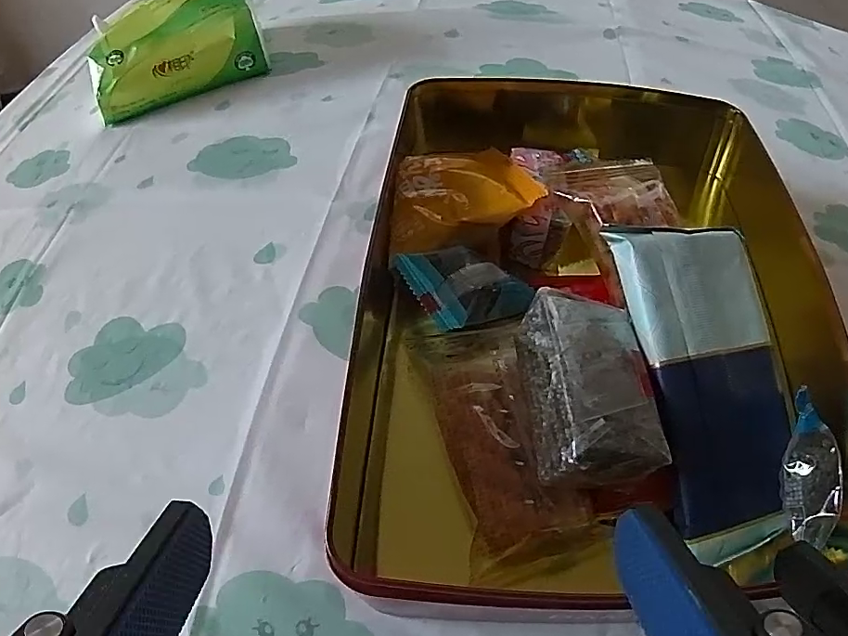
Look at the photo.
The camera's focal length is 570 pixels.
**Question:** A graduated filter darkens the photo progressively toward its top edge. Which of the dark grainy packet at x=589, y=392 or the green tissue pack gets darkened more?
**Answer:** The green tissue pack

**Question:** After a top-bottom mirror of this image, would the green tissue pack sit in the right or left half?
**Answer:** Left

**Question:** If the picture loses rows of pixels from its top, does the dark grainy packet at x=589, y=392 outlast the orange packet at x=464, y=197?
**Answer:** Yes

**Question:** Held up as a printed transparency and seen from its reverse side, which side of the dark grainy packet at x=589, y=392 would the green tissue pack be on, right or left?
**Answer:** Right

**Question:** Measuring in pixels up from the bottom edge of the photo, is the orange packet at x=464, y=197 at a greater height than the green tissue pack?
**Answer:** No

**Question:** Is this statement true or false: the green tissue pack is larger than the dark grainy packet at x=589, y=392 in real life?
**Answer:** True

